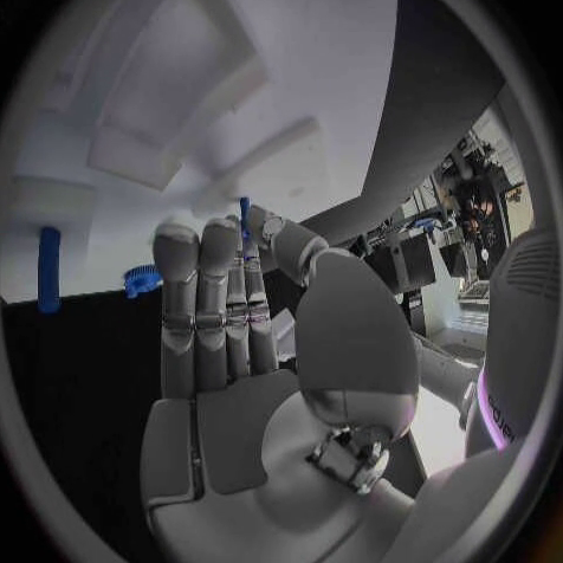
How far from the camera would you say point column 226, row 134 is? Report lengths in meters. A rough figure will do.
about 0.07 meters
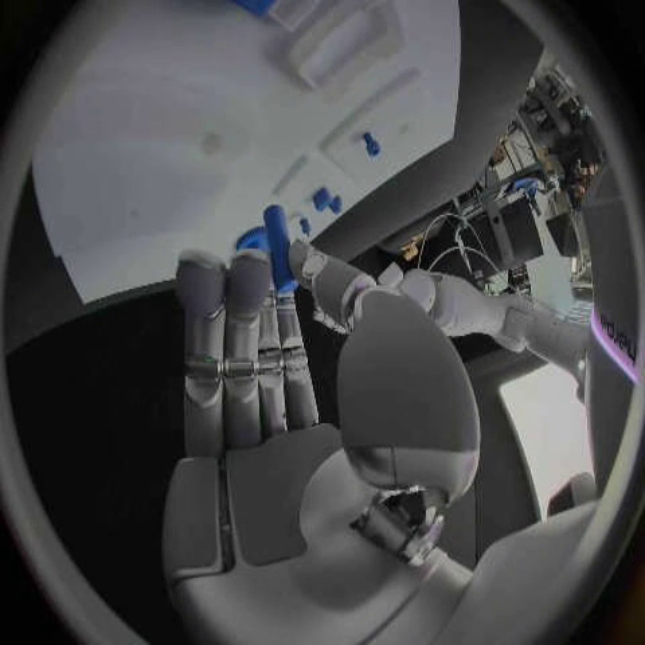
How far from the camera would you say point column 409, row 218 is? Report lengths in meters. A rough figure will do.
about 0.52 meters
